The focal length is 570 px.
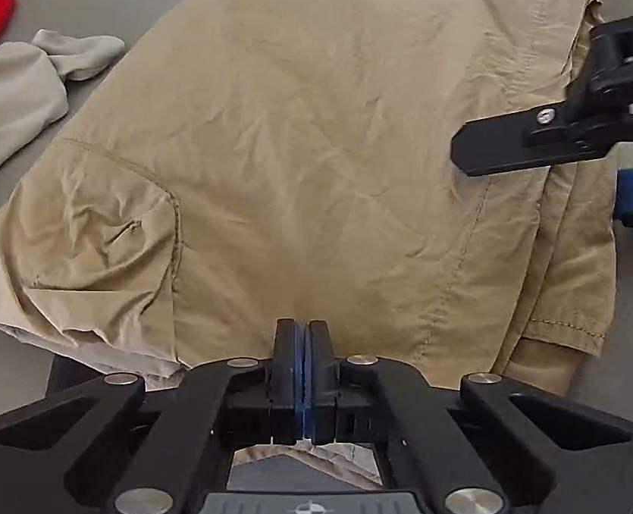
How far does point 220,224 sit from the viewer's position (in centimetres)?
15.5

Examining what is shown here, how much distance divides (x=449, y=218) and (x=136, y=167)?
92mm

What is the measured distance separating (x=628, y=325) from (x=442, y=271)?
98mm

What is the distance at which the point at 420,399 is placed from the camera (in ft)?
0.289

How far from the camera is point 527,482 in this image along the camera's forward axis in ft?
0.232

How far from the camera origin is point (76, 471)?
6.7 cm

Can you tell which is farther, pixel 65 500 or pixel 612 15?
pixel 612 15

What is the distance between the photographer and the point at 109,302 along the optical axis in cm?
14.3

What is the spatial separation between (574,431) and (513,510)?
25mm

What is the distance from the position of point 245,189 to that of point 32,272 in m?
0.069

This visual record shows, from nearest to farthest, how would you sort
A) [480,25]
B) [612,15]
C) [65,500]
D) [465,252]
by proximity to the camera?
[65,500], [465,252], [480,25], [612,15]

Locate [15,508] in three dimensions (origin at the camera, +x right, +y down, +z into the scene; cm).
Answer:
(-3.6, 3.2, 5.6)

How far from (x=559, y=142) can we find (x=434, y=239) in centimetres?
4.3

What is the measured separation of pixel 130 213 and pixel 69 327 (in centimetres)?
3.7

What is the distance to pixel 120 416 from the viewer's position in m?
0.082

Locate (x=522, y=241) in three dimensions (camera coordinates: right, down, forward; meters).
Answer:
(0.059, -0.004, 0.152)

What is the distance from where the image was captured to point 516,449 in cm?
7.4

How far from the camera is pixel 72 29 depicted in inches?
12.77

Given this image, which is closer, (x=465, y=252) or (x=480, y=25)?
(x=465, y=252)

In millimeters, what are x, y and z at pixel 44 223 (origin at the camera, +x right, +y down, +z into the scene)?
(-83, -9, 157)

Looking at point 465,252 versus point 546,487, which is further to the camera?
point 465,252

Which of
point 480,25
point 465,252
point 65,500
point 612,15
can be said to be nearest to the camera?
point 65,500

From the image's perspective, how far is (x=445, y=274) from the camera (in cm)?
14.9
